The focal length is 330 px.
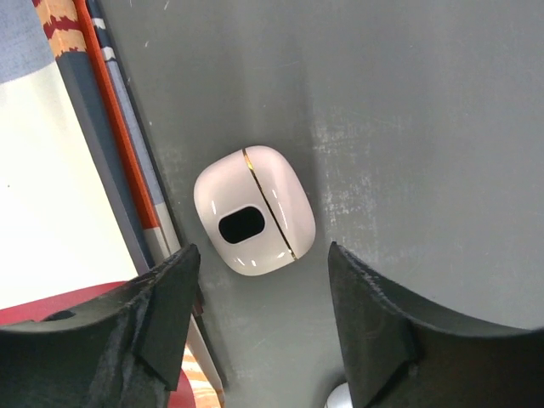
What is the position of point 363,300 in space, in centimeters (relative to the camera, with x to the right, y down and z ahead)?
(2.7, 2.7, 9.7)

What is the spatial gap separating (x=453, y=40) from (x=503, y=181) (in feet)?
0.232

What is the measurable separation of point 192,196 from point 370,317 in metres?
0.097

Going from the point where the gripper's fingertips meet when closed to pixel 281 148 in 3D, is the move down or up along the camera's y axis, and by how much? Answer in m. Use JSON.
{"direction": "up", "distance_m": 0.047}

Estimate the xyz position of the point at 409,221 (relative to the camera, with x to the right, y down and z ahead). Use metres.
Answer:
(0.067, 0.007, 0.162)

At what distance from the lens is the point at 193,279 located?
140mm

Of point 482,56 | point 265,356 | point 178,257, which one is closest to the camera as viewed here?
point 178,257

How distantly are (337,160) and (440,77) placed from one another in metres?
0.058

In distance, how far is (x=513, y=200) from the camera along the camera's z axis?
0.532 feet

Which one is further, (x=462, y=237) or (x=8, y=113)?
(x=462, y=237)

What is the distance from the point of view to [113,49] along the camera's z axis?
0.457ft

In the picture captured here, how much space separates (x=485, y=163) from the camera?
157mm

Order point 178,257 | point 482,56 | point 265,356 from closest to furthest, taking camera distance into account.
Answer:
1. point 178,257
2. point 482,56
3. point 265,356

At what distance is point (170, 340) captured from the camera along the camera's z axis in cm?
10.8

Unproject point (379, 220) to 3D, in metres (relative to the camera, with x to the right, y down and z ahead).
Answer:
(0.052, 0.007, 0.161)

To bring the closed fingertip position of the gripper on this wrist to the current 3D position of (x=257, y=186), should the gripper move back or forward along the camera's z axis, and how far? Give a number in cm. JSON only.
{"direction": "back", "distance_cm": 2.5}

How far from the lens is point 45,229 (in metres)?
0.153

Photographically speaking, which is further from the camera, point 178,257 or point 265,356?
point 265,356

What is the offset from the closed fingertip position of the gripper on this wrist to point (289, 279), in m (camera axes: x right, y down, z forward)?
(0.012, 0.016, 0.017)

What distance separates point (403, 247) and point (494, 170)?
56 millimetres

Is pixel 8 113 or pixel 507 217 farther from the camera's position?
pixel 507 217

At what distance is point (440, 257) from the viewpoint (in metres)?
0.167

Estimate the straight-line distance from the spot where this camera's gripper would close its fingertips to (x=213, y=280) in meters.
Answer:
0.034

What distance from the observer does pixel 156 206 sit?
0.149 meters

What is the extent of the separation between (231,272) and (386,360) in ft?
0.320

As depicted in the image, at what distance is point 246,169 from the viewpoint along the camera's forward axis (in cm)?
12.7

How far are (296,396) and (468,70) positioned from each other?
18.5cm
